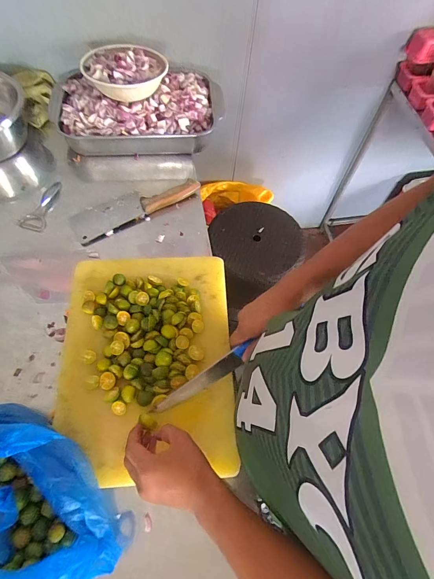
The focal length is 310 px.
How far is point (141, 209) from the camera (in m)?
0.728
